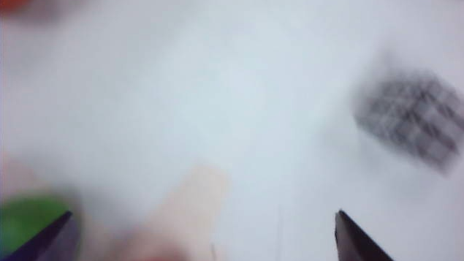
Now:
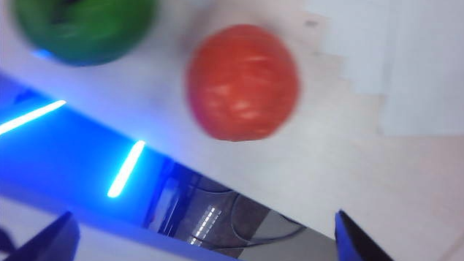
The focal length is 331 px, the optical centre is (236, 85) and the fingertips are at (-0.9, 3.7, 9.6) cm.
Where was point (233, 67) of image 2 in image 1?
out of view
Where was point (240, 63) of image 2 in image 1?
out of view
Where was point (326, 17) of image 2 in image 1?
[227, 244]
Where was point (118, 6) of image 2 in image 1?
out of view
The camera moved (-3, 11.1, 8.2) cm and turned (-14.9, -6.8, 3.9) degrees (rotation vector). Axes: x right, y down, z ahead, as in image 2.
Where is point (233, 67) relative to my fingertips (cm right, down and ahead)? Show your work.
In image 1: out of view, so can't triangulate
Depth ≈ 19.3 cm
Right of the camera = (x - centre x) · depth / focal length = (233 - 236) · 19.3 / 331 = -0.2 cm
Down from the camera = (y - centre y) · depth / focal length = (67 - 85) · 19.3 / 331 = -1.0 cm
Offset = (right, down, depth) - fingertips = (-0.2, -1.0, 19.3) - (-0.9, 3.7, 9.6) = (0.7, -4.7, 9.7) cm
Would closing now pinch that exact spot? no
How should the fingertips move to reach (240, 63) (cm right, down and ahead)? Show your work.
In image 1: out of view, so can't triangulate
Depth ≈ 19.2 cm
Right of the camera = (x - centre x) · depth / focal length = (240 - 236) · 19.2 / 331 = 0.2 cm
Down from the camera = (y - centre y) · depth / focal length = (63 - 85) · 19.2 / 331 = -1.3 cm
Offset = (right, down, depth) - fingertips = (0.2, -1.3, 19.2) - (-0.9, 3.7, 9.6) = (1.1, -5.0, 9.6) cm
Would closing now pinch that exact spot? no
